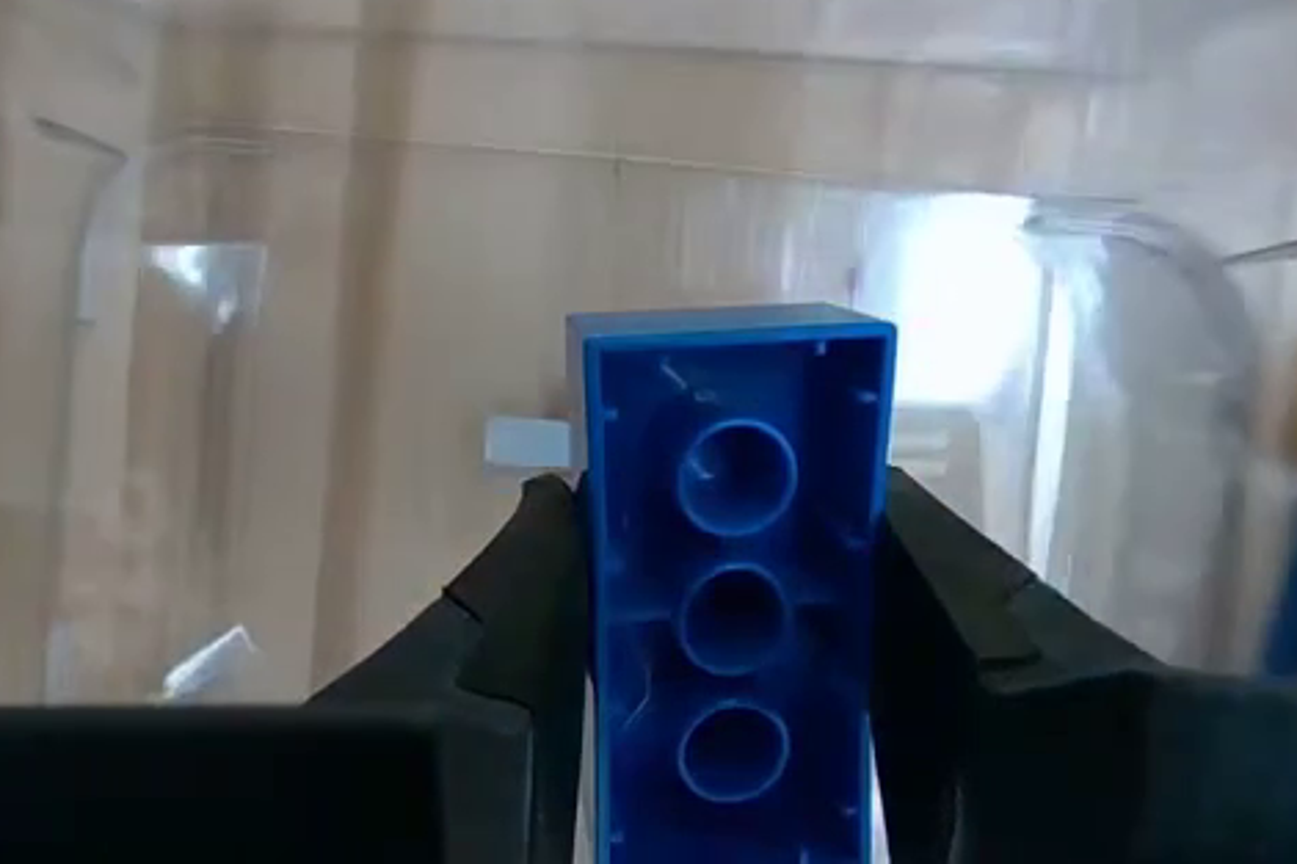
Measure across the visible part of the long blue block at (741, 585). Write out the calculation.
Real span: about 2.6 cm
Edges: (594, 585), (870, 585)
Span in pixels = 870 - 594 = 276 px
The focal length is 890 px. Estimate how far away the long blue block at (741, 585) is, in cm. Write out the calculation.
Depth = focal length * real span / span in pixels = 890 * 2.6 / 276 = 8.4 cm
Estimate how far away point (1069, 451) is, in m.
0.156
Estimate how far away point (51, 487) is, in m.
0.179
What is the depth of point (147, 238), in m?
0.175
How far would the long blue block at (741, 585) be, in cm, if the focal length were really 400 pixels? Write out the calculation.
Depth = focal length * real span / span in pixels = 400 * 2.6 / 276 = 3.8 cm
